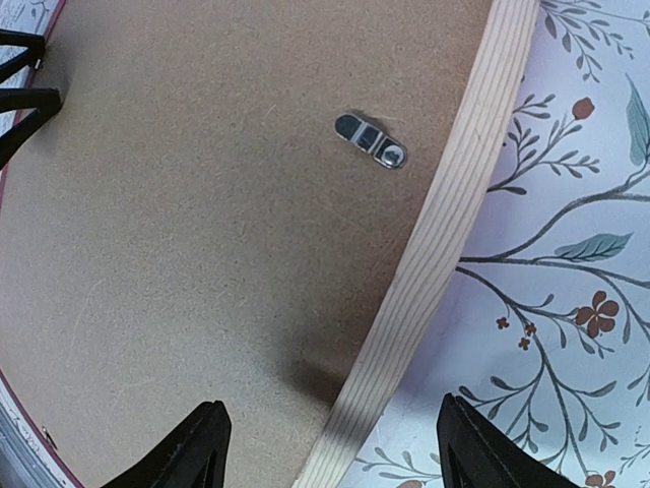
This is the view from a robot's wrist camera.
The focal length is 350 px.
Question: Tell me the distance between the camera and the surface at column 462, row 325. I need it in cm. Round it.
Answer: The depth is 10 cm.

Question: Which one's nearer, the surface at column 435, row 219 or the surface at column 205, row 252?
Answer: It looks like the surface at column 435, row 219 is nearer.

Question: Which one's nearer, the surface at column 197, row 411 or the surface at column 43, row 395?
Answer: Looks like the surface at column 197, row 411.

